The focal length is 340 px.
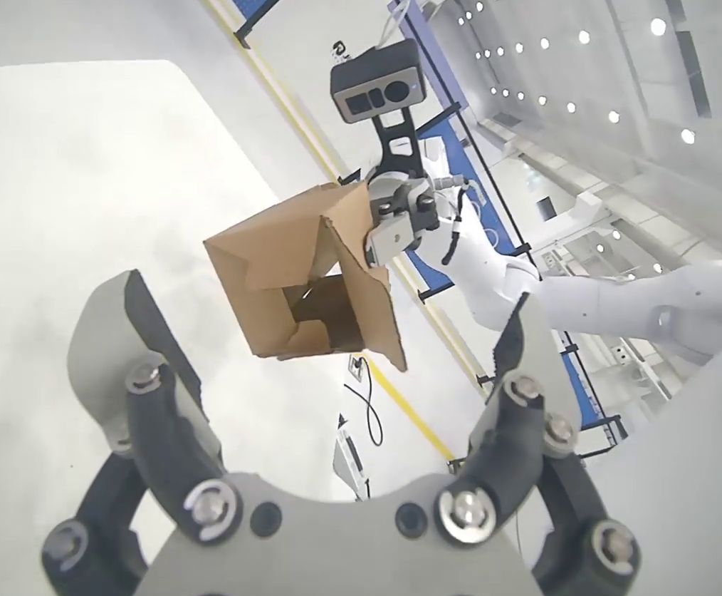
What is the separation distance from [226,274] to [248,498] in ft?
0.511

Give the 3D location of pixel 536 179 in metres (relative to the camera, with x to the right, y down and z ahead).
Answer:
(3.096, -2.087, 5.964)

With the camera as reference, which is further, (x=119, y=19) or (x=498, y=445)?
(x=119, y=19)

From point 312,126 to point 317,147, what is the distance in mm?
182

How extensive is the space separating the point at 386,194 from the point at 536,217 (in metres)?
6.570

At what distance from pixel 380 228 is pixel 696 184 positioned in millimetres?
6092

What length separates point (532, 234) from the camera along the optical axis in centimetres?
592.5

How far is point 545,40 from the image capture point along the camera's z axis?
517.9cm

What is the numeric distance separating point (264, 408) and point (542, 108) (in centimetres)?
759.7

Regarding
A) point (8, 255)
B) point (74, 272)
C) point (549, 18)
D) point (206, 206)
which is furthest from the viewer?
point (549, 18)

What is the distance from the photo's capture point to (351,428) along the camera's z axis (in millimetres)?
1645

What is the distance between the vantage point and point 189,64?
5.719 ft

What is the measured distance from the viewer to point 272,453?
0.403 m

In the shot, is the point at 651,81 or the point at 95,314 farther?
the point at 651,81

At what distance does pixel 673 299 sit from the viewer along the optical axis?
0.458 m

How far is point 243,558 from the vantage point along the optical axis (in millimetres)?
55

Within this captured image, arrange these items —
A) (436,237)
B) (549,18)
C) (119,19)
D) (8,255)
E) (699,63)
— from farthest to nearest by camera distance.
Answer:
(549,18)
(699,63)
(119,19)
(436,237)
(8,255)

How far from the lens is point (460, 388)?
3.431m

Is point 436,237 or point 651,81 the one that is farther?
point 651,81

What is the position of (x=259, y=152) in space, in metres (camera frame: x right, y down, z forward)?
(-0.626, -0.899, 2.022)

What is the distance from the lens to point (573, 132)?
579.7 centimetres

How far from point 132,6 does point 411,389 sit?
2780mm

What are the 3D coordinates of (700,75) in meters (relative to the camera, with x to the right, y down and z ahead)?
(3.776, -2.448, 3.465)
